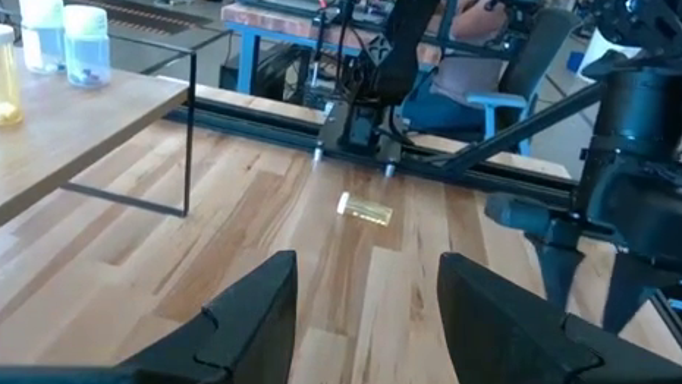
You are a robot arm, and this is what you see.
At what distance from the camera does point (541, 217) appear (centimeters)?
36.4 centimeters
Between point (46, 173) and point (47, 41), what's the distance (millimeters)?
185 millimeters
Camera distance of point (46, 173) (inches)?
10.9 inches
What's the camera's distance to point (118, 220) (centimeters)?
49.1 centimeters
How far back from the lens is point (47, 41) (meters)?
0.398 meters
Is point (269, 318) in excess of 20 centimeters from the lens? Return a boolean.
false
